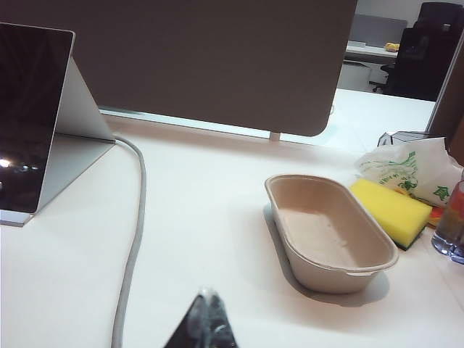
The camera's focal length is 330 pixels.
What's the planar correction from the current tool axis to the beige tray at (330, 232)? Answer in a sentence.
The sideways and vertical offset from the gripper's axis to the beige tray at (330, 232) is 5 inches to the right and 8 inches down.
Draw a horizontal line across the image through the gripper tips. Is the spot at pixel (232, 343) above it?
No.
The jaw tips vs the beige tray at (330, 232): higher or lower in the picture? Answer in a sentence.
The jaw tips are lower in the picture.
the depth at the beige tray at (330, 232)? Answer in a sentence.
Judging by eye, the beige tray at (330, 232) is 17 inches from the camera.
